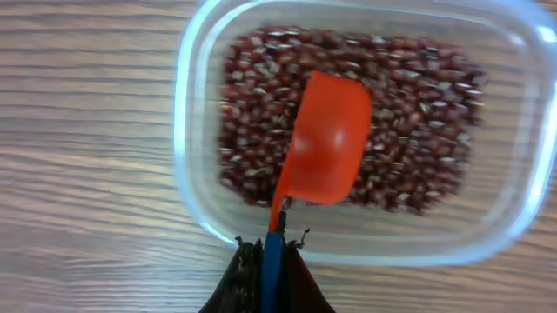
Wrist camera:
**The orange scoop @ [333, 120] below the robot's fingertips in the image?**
No

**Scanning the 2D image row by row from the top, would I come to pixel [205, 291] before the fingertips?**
No

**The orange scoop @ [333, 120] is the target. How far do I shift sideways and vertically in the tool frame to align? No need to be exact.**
2 cm right / 4 cm up

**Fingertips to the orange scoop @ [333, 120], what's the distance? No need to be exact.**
Around 6 cm

